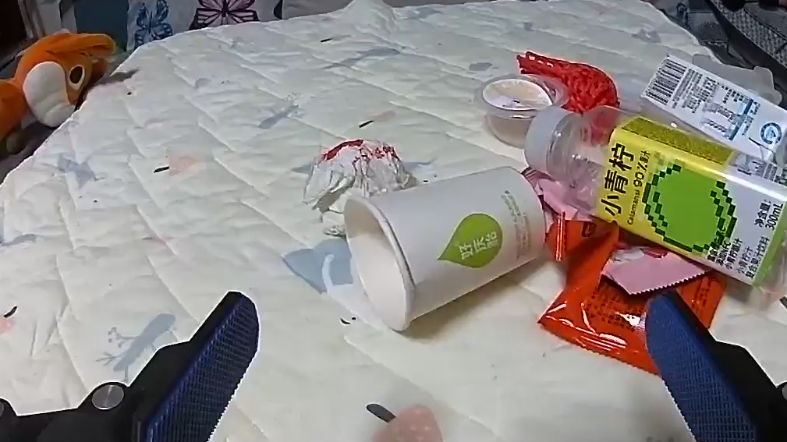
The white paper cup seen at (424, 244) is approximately 5.3 centimetres in width.
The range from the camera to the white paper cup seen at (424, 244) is 19.5 centimetres.
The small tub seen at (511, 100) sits 34.0 centimetres from the camera.
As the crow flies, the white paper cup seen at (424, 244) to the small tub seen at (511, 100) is 17.4 centimetres.
